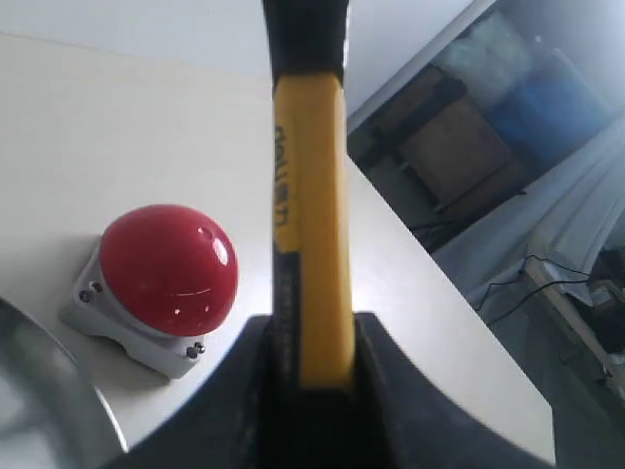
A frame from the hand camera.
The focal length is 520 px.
(1) So how far away from us is the red button at (168, 270) in this picture? Round it.
Solution: About 11 inches
(2) How big is the depth gap between the surface at (432, 19) and the surface at (235, 309)? Round it.
Solution: About 34 inches
(3) What's the depth to the surface at (12, 388)? Round it.
Solution: About 10 inches
